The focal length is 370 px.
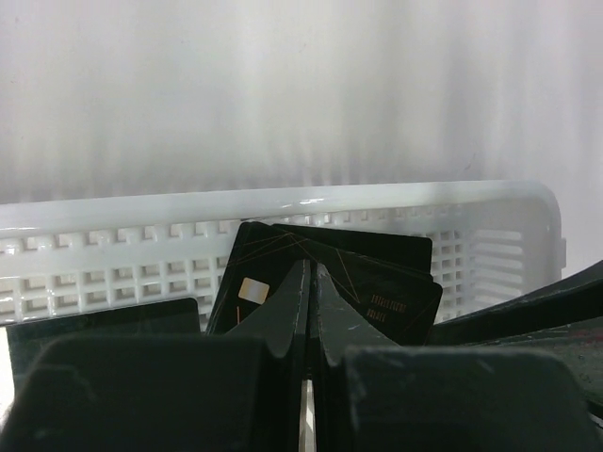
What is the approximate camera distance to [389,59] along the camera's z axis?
176 millimetres

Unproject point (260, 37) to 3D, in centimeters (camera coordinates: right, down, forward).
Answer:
(-1.9, -7.9, 15.3)

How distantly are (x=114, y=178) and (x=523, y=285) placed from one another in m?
0.207

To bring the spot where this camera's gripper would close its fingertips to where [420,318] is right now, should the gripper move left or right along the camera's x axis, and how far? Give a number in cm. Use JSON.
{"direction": "right", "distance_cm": 4.9}

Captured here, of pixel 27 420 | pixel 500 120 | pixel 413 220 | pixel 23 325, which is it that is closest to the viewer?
pixel 27 420

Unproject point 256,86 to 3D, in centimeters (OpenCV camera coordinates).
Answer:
(-2.1, -5.9, 15.4)

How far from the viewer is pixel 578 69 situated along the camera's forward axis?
0.735ft

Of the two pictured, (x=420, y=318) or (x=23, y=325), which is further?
(x=420, y=318)

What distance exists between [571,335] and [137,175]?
159mm

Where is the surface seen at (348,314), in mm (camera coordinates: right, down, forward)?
(11, 22, 93)

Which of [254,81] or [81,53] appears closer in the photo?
[81,53]

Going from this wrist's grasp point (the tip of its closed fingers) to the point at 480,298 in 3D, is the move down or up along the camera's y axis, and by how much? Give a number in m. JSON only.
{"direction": "down", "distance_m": 0.021}

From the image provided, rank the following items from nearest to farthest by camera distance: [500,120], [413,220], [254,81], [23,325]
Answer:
[23,325], [254,81], [413,220], [500,120]

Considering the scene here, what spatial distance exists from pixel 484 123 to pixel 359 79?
0.079 m

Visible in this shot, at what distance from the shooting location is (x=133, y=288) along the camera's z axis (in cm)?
14.1

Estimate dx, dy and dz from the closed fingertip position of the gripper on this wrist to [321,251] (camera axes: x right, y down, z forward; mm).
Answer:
(5, -9, 5)

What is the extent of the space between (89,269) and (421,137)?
0.160m

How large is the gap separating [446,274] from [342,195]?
80mm

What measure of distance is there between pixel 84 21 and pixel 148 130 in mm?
42

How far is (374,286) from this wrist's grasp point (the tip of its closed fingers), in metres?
0.031

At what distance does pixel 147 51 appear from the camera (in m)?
0.138

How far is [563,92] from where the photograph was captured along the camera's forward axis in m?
0.221

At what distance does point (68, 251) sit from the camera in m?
0.133

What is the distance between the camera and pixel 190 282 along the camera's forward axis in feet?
0.492

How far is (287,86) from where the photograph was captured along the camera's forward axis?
0.159 m

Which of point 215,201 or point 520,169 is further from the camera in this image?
point 520,169

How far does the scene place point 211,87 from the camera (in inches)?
5.80
